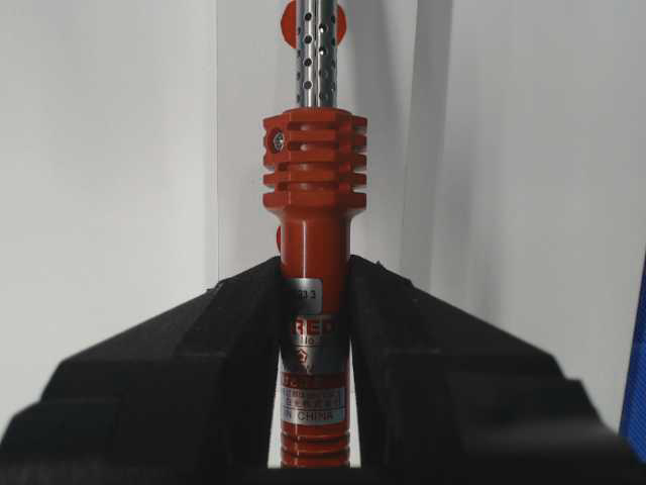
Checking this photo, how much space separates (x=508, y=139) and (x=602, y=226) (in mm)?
43

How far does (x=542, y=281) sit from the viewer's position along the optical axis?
22.0 centimetres

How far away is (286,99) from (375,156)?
3.1cm

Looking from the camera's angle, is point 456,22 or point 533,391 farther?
point 456,22

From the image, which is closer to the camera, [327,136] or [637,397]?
[327,136]

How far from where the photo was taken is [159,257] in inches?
8.52

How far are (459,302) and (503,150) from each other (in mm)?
52

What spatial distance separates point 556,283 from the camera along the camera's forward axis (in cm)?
22.0

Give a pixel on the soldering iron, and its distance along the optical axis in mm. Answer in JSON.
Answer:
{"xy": [307, 303], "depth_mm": 146}

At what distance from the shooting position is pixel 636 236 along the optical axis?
0.216 m

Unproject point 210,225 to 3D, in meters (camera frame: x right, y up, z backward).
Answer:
(-0.035, 0.008, -0.214)

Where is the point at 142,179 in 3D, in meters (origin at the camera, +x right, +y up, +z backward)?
(-0.056, 0.023, -0.210)

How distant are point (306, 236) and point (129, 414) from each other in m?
0.080

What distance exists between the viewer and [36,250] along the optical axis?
21.6cm

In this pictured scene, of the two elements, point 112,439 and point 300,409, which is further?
point 300,409

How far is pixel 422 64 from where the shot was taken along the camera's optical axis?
0.202m

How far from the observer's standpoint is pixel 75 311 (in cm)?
22.1

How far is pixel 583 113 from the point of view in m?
0.206
